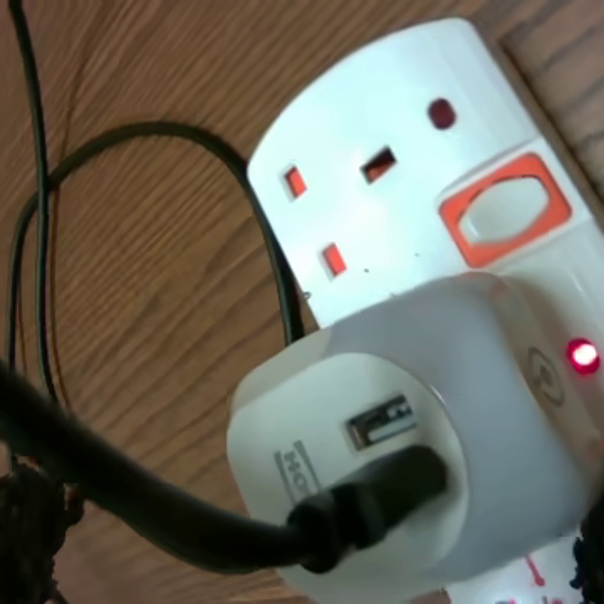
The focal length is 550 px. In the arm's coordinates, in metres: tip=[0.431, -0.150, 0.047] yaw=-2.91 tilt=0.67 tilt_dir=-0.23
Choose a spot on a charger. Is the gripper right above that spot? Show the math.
Charger: pixel (376, 492)
Where the gripper would land: (329, 498)
Error right in the picture ~ 0.019 m
Error up in the picture ~ 0.015 m
Picture right, in the arm's axes = (cos(yaw), sin(yaw)) = (cos(-2.91), sin(-2.91)) = (-0.973, -0.230)
Picture up, in the arm's axes = (-sin(yaw), cos(yaw)) = (0.230, -0.973)
Move = error right * picture right + error up * picture up = 0.019 * (-0.973, -0.230) + 0.015 * (0.230, -0.973) = (-0.015, -0.019) m
Target = tip + move = (0.431, -0.150) + (-0.015, -0.019) = (0.416, -0.169) m
Length of the move = sqrt((-0.015)**2 + (-0.019)**2) = 0.024 m
Lined up (within 0.02 m)? 0.024 >= 0.02, so no
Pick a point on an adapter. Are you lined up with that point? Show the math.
Adapter: pixel (468, 386)
Where the gripper would land: (329, 498)
Error right in the picture ~ 0.023 m
Error up in the picture ~ 0.024 m
Picture right, in the arm's axes = (cos(yaw), sin(yaw)) = (cos(-2.91), sin(-2.91)) = (-0.973, -0.230)
Picture up, in the arm's axes = (-sin(yaw), cos(yaw)) = (0.230, -0.973)
Move = error right * picture right + error up * picture up = 0.023 * (-0.973, -0.230) + 0.024 * (0.230, -0.973) = (-0.017, -0.029) m
Target = tip + move = (0.431, -0.150) + (-0.017, -0.029) = (0.414, -0.179) m
Length of the move = sqrt((-0.017)**2 + (-0.029)**2) = 0.034 m
Lined up (within 0.02 m)? 0.034 >= 0.02, so no
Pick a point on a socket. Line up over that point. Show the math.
Socket: pixel (468, 101)
Where the gripper would land: (329, 498)
Error right in the picture ~ 0.008 m
Error up in the picture ~ 0.072 m
Picture right, in the arm's axes = (cos(yaw), sin(yaw)) = (cos(-2.91), sin(-2.91)) = (-0.973, -0.230)
Picture up, in the arm's axes = (-sin(yaw), cos(yaw)) = (0.230, -0.973)
Move = error right * picture right + error up * picture up = 0.008 * (-0.973, -0.230) + 0.072 * (0.230, -0.973) = (0.009, -0.072) m
Target = tip + move = (0.431, -0.150) + (0.009, -0.072) = (0.440, -0.222) m
Length of the move = sqrt(0.009**2 + (-0.072)**2) = 0.073 m
Lined up already (within 0.02 m)? 0.073 >= 0.02, so no
